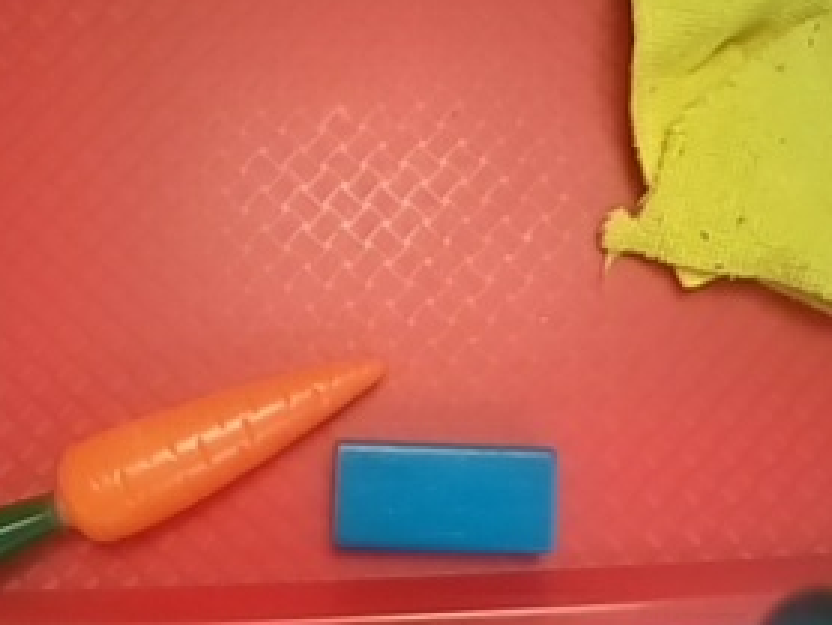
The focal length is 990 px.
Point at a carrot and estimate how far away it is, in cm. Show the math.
Position in the image: (133, 476)
Edges: (147, 416), (185, 511)
Apparent size = √((185 - 147)² + (511 - 416)²) = 102 px
Real size ≈ 2.8 cm
Distance from the camera = focal length × real size / apparent size = 990 × 2.8 / 102 = 27.2 cm
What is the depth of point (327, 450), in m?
0.29
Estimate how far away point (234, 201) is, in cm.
29.1
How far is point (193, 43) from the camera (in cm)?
29.5
